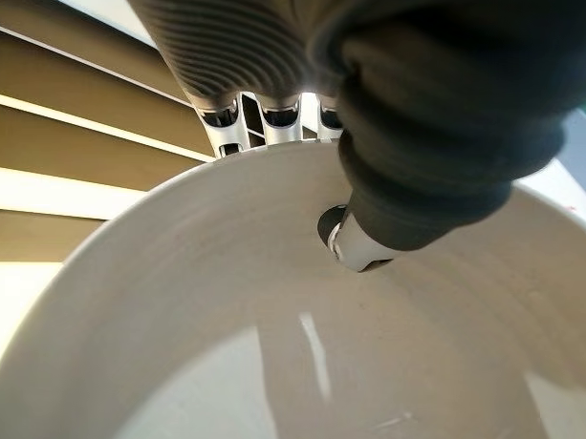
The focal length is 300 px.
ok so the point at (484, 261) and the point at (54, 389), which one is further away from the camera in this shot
The point at (484, 261)

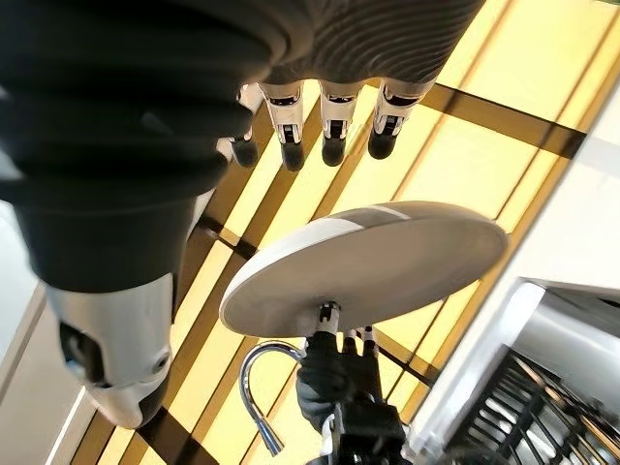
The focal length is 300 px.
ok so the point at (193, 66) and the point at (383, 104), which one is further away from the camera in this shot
The point at (383, 104)

